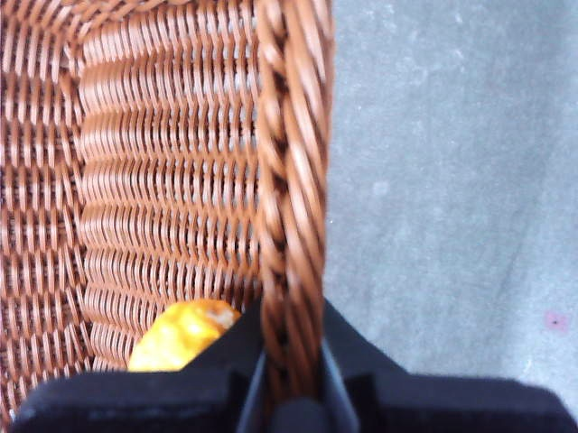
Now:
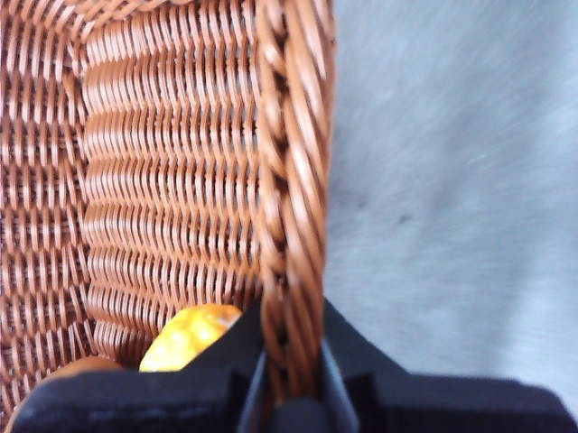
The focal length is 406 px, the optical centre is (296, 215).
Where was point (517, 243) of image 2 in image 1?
[364, 273]
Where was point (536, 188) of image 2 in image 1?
[371, 234]
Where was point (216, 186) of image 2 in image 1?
moved
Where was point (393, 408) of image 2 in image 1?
on the gripper
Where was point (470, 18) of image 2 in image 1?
hidden
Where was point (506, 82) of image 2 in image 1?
[345, 165]
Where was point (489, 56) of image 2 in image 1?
[333, 148]
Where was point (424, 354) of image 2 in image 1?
hidden
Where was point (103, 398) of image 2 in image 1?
on the gripper
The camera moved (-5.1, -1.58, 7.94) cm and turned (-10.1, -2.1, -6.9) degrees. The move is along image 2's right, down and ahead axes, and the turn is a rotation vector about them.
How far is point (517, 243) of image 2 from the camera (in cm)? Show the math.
Same point in image 1: (364, 273)
Lens distortion: small
Corrected for the turn = (364, 273) rotated by (10.1, 2.1, 6.9) degrees = (375, 210)
Parallax in x = 375 - 517 = -142 px
Pixels from centre = 375 - 296 = 79 px
Depth = (focal length * move right - pixels from centre * move ahead) / parallax = (406 * (-5.1) - 79 * 7.94) / (-142) = (-2070.6 - 627.26) / (-142) = -2697.86 / (-142) = 19.0 cm
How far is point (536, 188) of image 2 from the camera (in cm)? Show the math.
Same point in image 1: (371, 234)
Lens distortion: small
Corrected for the turn = (371, 234) rotated by (10.1, 2.1, 6.9) degrees = (388, 172)
Parallax in x = 388 - 536 = -148 px
Pixels from centre = 388 - 296 = 92 px
Depth = (focal length * move right - pixels from centre * move ahead) / parallax = (406 * (-5.1) - 92 * 7.94) / (-148) = (-2070.6 - 730.48) / (-148) = -2801.08 / (-148) = 18.9 cm
